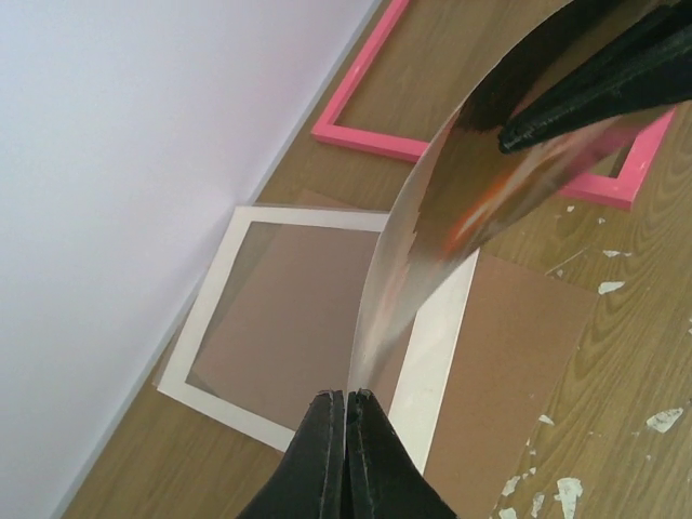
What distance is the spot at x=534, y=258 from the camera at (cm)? About 43.3 cm
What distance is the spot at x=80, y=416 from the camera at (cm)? About 59.8 cm
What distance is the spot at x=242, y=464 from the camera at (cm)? About 49.6 cm
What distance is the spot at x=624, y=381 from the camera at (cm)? About 35.7 cm
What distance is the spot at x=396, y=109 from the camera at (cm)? About 60.7 cm
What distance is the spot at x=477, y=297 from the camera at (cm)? About 44.2 cm
